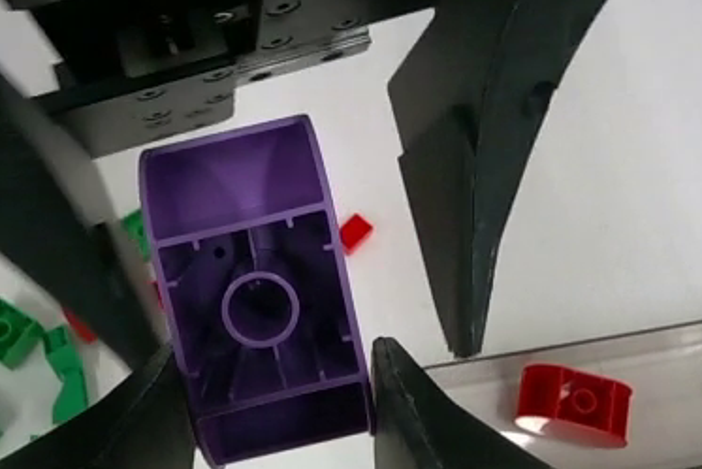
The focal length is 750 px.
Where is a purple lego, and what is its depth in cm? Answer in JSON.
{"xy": [236, 202], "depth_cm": 14.1}
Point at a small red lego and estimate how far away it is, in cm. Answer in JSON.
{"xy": [356, 226], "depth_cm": 48.5}
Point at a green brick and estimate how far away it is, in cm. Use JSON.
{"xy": [4, 330], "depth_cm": 44.2}
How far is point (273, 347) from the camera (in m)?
0.139
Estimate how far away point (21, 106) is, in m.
0.119
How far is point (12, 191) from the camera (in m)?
0.125
